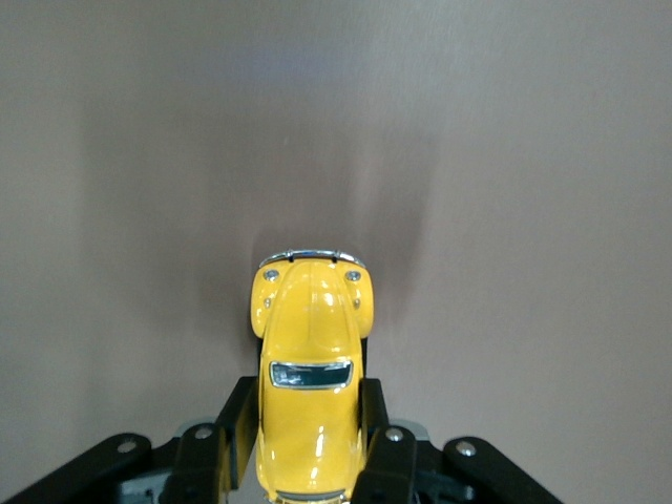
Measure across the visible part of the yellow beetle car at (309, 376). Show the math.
True size ~ 3.6 cm
Edge pixels: (259, 376), (362, 376)
Size in the image = 362 - 259 = 103 px
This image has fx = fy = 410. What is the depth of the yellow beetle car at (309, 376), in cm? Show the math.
Depth = focal length * true size / size in the image = 410 * 3.6 / 103 = 14.3 cm
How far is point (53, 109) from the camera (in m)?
0.152
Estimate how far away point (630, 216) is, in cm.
16.9
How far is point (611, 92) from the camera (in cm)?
16.1
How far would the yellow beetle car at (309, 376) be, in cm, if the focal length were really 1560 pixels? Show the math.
Depth = focal length * true size / size in the image = 1560 * 3.6 / 103 = 54.5 cm
